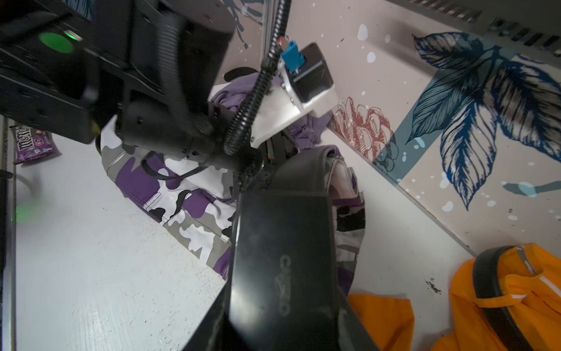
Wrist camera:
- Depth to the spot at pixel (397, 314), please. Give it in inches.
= 13.3
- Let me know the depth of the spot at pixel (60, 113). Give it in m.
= 0.135
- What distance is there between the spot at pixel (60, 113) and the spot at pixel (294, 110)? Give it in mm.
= 169
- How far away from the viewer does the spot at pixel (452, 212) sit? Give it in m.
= 0.488
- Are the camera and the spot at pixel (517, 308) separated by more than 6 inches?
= yes
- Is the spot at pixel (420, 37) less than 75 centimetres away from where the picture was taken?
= yes
